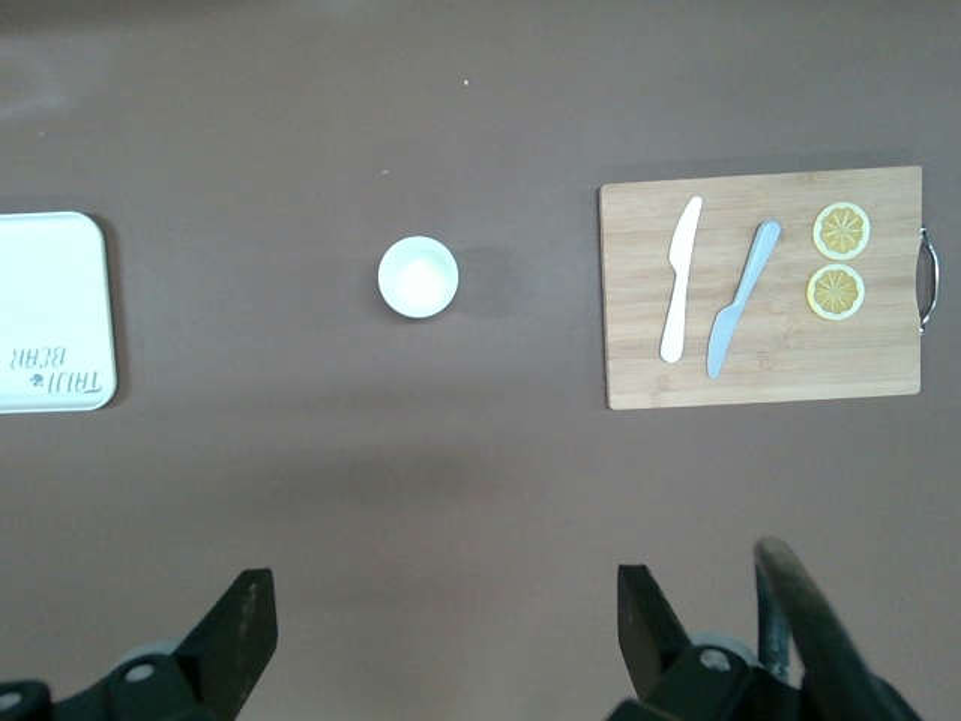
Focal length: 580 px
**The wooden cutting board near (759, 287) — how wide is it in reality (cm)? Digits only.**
33.3

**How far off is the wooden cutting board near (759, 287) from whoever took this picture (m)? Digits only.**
0.610

